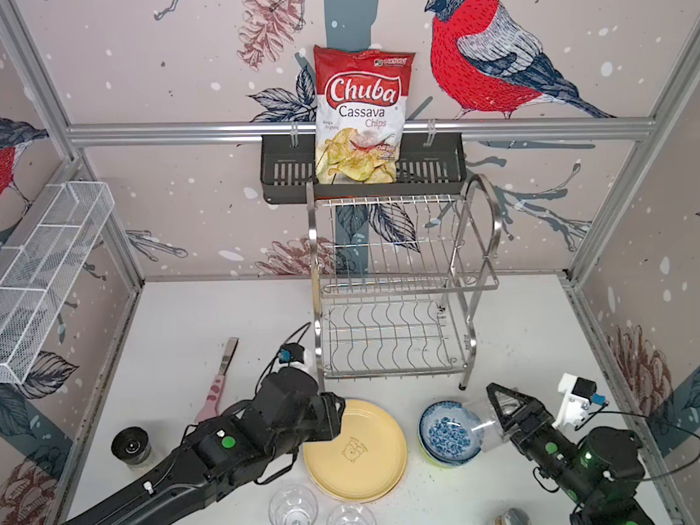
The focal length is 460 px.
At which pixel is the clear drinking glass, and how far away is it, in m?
(294, 511), 0.845 m
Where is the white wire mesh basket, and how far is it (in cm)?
(30, 280), 80.3 cm
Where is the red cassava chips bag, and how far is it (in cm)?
(362, 94), 84.2 cm
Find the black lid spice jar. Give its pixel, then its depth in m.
(131, 445), 0.812 m
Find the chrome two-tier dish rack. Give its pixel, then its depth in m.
(400, 298), 1.119 m
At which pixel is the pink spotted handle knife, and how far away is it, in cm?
(232, 342), 107.9 cm
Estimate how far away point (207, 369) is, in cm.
105.3
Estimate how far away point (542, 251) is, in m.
1.22
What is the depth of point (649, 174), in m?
1.00
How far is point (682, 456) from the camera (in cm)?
90.5
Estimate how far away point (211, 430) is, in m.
0.55
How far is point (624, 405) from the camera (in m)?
1.02
